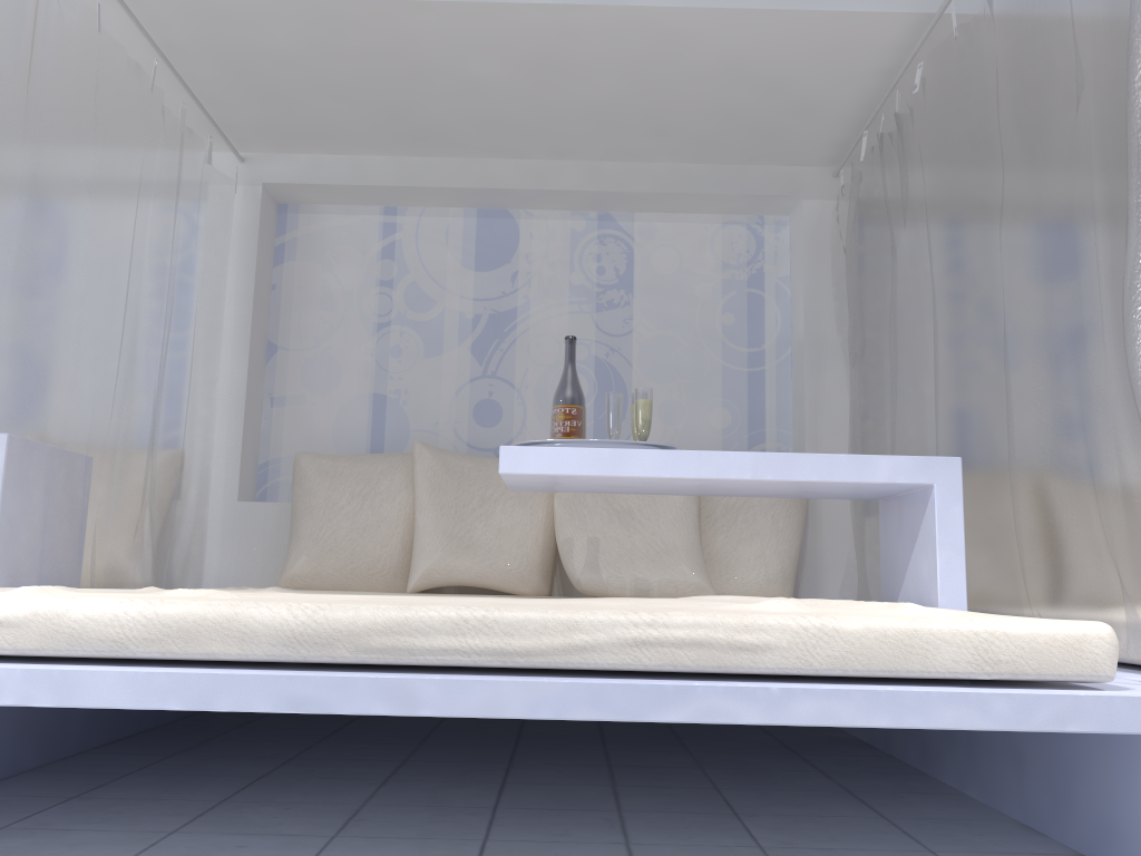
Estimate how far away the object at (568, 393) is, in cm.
252.5
